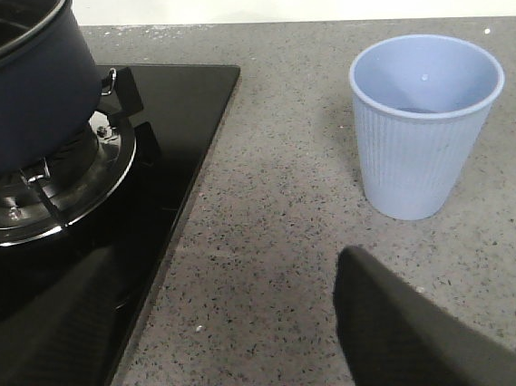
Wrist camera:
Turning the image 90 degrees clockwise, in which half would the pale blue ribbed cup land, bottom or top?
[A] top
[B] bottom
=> B
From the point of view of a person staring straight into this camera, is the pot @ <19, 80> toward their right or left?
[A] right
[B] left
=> A
